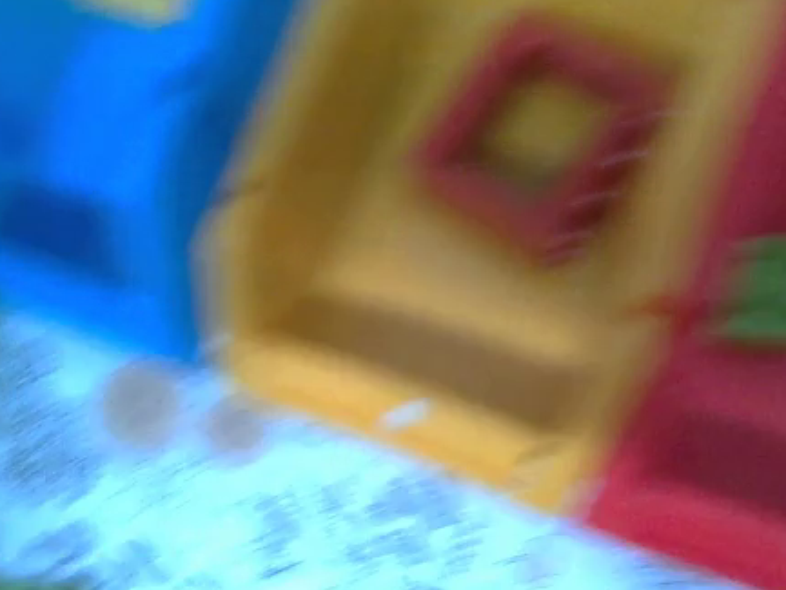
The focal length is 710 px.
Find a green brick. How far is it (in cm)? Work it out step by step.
Location: (783, 291)
Opposite edges: (774, 345), (784, 237)
Size in the image = √((784 - 774)² + (345 - 237)²) = 108 px
True size ≈ 3.3 cm
Depth = focal length · true size / size in the image = 710 · 3.3 / 108 = 21.7 cm
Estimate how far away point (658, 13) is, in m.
0.234
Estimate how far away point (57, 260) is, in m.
0.305
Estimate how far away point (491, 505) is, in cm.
24.6
